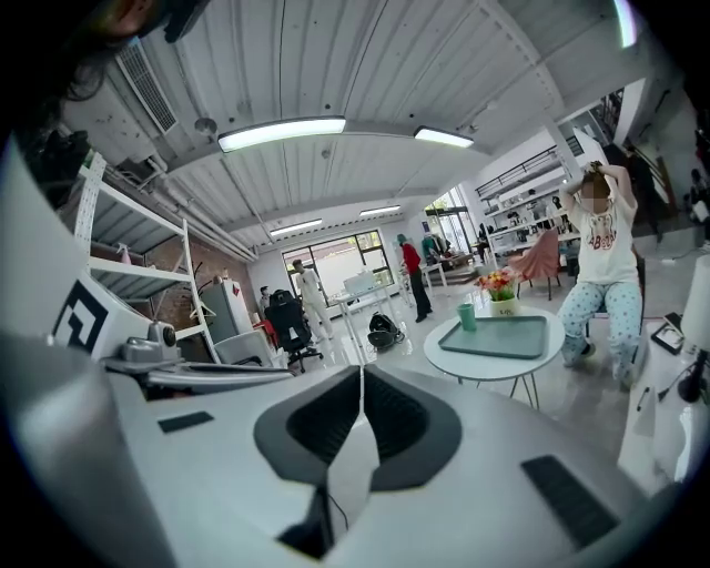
Estimate the camera's range to the cup at (467, 317). 55 cm.
How far do you reckon the tray at (495, 337) is from the spot at (253, 362)? 163 cm.
What's the z-distance of the tray at (495, 337) from the camera? 44 cm.
Quick one: depth of the spot at (247, 361)? 116 cm.
Please tell me the depth of the spot at (253, 362) as seen from the camera. 120 cm.
So which is further, the spot at (409, 166) or the spot at (325, 213)? The spot at (325, 213).
